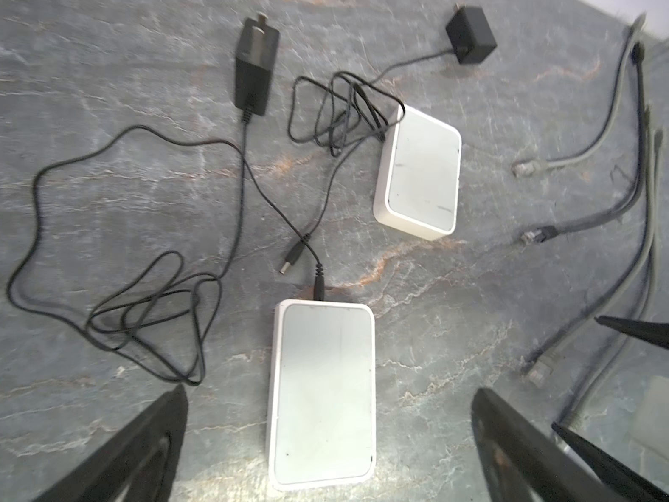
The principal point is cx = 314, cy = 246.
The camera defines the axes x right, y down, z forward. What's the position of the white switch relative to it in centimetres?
(0.1, 11.2, 18.1)
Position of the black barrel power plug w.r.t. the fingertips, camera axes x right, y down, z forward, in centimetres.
(-0.1, -2.1, 12.0)
